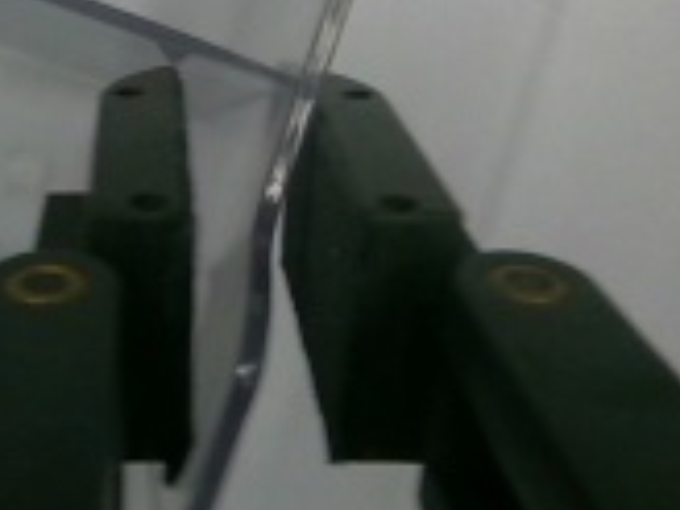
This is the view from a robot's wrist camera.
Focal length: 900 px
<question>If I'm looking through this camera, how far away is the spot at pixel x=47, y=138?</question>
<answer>16.4 cm</answer>
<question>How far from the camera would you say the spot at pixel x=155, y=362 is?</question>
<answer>8.0 cm</answer>
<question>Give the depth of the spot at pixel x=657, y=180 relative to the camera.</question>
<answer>17.2 cm</answer>
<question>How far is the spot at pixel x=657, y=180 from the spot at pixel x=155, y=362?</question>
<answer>11.8 cm</answer>
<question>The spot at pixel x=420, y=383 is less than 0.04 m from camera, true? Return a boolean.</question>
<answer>false</answer>
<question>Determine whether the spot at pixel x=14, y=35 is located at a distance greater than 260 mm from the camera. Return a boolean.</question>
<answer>false</answer>
